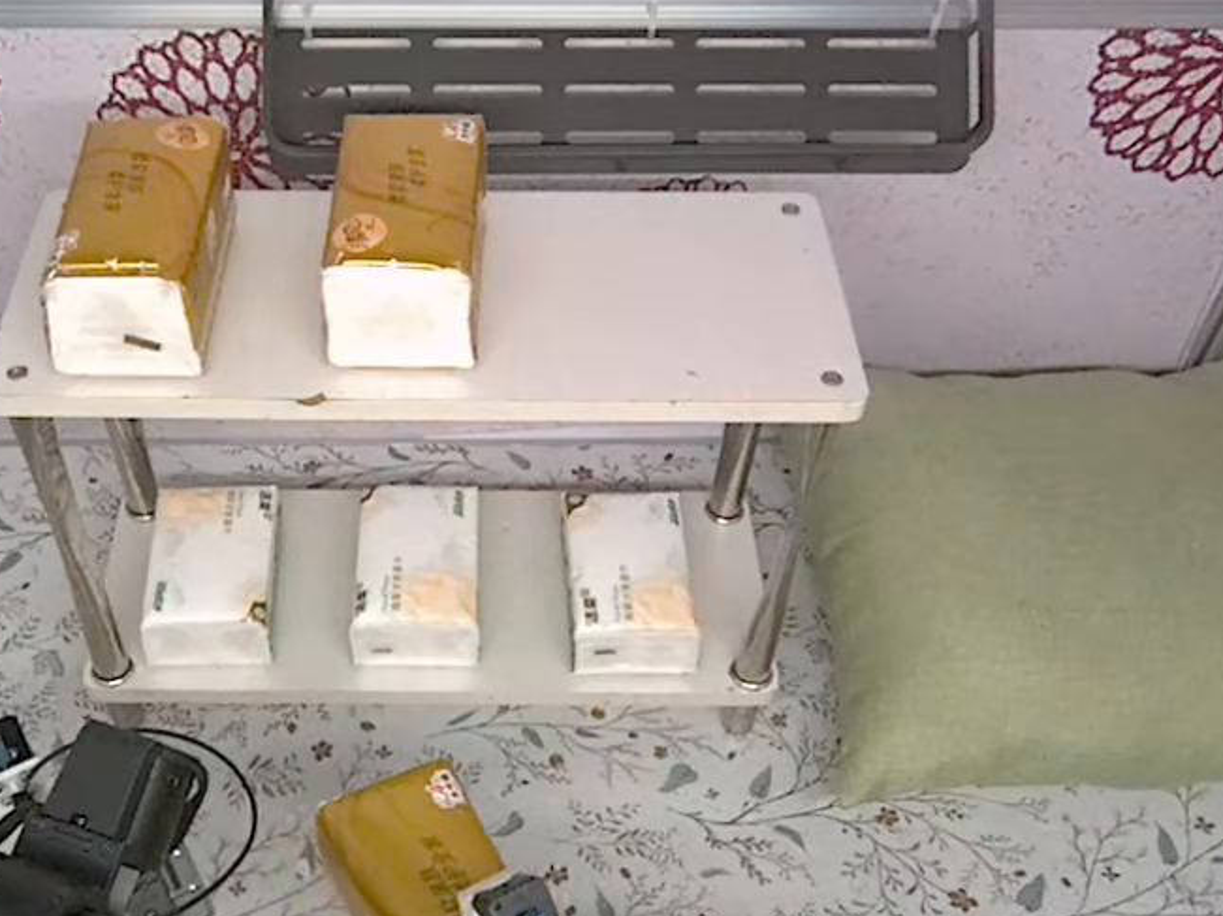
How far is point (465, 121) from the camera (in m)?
0.828
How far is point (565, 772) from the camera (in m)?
1.031
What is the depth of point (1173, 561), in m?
0.979
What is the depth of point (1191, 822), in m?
1.005
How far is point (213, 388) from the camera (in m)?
0.786
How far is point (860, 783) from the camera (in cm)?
95.4
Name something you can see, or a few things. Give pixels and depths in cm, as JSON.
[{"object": "white two-tier shelf", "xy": [572, 516], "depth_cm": 103.9}, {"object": "green cushion", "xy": [1143, 578], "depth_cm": 97.4}]
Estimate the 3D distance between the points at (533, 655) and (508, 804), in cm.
11.0
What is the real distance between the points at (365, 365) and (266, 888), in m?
0.391
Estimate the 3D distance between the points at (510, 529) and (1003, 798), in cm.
41.0
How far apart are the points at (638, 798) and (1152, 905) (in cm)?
35.6
